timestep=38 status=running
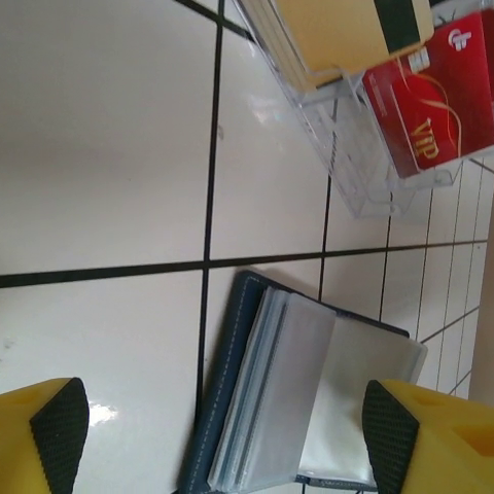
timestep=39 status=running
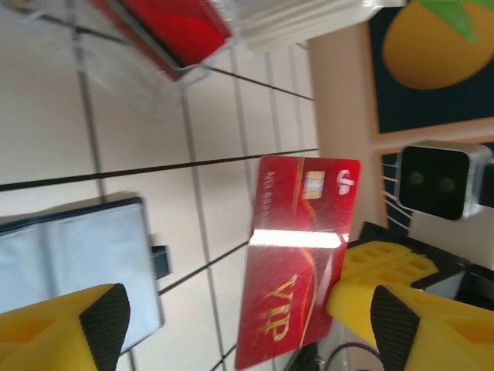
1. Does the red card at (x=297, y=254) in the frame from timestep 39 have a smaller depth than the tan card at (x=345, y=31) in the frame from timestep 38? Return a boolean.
True
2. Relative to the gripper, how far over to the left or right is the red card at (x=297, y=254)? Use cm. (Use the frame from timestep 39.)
right 1.9
